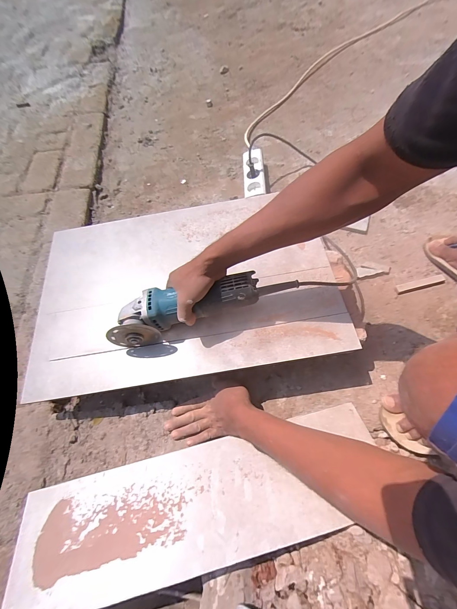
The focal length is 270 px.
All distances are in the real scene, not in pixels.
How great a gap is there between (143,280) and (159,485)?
37.8cm

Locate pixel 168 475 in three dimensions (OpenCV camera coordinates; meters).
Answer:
(-0.102, 0.293, 0.459)

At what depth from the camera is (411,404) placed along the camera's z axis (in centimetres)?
21.3

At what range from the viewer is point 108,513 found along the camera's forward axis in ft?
1.413

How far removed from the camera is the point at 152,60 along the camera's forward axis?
4.313 ft

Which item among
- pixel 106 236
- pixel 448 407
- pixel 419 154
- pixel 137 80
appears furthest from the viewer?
pixel 137 80

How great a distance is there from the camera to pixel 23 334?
23.58 inches

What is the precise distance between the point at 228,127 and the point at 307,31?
2.529ft

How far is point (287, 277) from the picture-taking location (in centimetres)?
53.0

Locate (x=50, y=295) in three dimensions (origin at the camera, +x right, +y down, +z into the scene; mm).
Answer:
(-374, -19, 562)

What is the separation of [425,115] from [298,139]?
0.779 meters

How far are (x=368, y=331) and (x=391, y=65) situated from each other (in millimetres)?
1142

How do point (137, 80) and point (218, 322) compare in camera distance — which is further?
point (137, 80)

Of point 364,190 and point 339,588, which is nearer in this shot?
point 364,190

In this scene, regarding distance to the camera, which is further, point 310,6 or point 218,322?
point 310,6

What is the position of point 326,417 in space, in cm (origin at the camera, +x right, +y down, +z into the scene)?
(18.3, 21.1, 49.7)

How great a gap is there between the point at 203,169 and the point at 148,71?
2.765 ft

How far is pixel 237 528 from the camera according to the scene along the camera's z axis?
1.316 feet

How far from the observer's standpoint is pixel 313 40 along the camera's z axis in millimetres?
1188

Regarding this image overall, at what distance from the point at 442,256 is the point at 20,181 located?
4.017ft

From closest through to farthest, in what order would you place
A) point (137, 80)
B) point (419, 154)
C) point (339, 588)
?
1. point (419, 154)
2. point (339, 588)
3. point (137, 80)

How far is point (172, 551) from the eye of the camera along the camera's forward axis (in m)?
0.391

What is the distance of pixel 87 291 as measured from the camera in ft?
1.828
